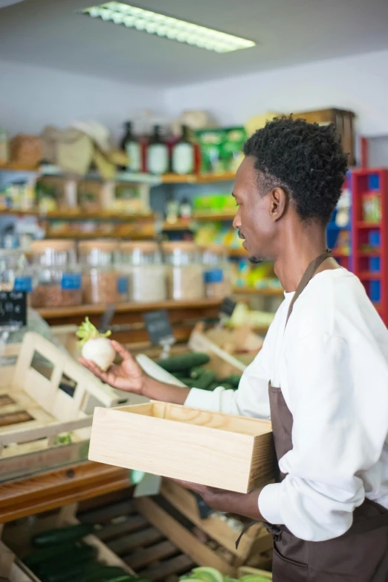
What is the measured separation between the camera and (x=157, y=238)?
792 cm

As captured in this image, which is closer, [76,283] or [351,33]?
[76,283]

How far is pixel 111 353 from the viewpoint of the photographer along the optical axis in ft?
6.66

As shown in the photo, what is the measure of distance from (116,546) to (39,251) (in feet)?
4.66

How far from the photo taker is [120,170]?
7.70m

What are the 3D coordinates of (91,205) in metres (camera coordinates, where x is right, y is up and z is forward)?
(-1.08, 0.90, 7.20)

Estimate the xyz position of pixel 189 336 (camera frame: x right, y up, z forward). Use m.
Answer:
(-0.02, -0.24, 3.73)

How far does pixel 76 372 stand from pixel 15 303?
535 mm

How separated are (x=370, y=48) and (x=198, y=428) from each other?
6.26m

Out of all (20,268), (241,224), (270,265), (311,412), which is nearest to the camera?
(311,412)

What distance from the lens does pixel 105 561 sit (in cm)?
263

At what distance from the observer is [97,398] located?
232cm

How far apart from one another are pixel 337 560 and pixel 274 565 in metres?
0.18

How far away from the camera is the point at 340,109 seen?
22.0 feet

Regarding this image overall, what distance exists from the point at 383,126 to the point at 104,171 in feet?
9.43

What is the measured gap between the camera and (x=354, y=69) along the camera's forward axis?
281 inches

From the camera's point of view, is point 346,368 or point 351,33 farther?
point 351,33

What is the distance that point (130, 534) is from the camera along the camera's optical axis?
296 cm

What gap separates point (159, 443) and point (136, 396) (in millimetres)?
1059

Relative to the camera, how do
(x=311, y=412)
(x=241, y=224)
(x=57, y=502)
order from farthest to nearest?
(x=57, y=502)
(x=241, y=224)
(x=311, y=412)

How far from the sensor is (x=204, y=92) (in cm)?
862

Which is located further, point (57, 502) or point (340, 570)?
point (57, 502)

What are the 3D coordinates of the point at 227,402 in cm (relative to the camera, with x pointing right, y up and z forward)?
(9, -31, 190)
